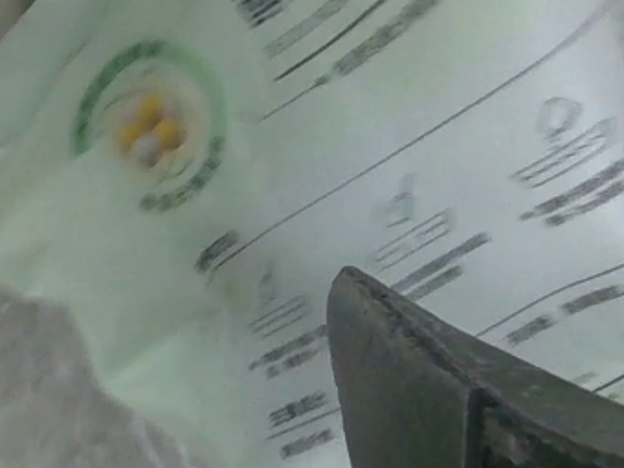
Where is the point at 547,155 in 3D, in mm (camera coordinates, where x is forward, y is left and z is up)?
(198, -53, 19)

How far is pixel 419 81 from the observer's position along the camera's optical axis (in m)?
0.202

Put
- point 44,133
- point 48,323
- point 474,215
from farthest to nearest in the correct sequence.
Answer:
point 48,323 → point 474,215 → point 44,133

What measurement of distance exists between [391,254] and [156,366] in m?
0.073

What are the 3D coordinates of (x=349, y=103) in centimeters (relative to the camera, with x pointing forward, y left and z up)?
(21.1, -0.9, 3.4)

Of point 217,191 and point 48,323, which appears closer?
point 217,191

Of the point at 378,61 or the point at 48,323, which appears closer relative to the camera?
the point at 378,61

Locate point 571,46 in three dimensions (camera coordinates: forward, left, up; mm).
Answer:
(189, -56, 42)

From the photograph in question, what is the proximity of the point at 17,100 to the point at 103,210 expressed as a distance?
0.040 meters

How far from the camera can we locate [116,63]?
0.200 meters

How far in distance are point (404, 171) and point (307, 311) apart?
0.045 meters

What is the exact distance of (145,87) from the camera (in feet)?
0.695

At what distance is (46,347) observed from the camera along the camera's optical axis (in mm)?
316

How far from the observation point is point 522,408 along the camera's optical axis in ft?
0.289

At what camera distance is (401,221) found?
0.214m

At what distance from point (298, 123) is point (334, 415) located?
0.079 metres

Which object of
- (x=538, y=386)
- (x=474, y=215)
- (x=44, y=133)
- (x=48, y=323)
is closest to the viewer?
(x=538, y=386)

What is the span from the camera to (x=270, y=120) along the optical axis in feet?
0.712

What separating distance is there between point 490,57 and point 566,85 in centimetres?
1.7

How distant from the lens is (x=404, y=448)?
4.38 inches

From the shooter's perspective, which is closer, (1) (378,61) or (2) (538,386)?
(2) (538,386)

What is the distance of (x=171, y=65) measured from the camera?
8.47 inches

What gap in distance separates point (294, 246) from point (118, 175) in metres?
0.051
